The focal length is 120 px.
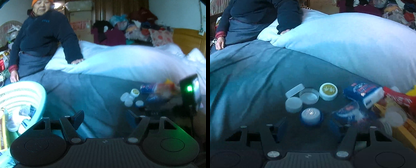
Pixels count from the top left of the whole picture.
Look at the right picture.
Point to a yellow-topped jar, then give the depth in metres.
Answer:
[328,90], 0.249 metres

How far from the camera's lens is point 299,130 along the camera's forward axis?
7.05 inches

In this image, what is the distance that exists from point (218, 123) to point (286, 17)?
62.0 centimetres

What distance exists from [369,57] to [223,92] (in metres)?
0.40

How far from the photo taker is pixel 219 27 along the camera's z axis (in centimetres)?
61.1

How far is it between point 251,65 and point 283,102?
9.66 inches

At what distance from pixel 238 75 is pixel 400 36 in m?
0.49

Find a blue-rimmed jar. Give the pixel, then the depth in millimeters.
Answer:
(311, 116), 186 millimeters

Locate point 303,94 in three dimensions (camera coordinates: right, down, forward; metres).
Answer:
(-0.021, 0.022, 0.247)

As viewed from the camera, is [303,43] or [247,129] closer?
[247,129]

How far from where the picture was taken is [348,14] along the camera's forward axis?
14.37 inches

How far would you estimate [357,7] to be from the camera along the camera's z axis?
1.17 metres

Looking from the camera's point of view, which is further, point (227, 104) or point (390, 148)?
point (227, 104)

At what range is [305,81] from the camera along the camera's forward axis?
29.6 centimetres

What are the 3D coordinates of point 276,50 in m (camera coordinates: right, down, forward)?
(-0.162, -0.151, 0.495)

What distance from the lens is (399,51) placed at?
0.24m

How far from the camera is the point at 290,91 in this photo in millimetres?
235

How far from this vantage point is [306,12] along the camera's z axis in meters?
0.74

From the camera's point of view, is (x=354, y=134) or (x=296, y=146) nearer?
(x=354, y=134)
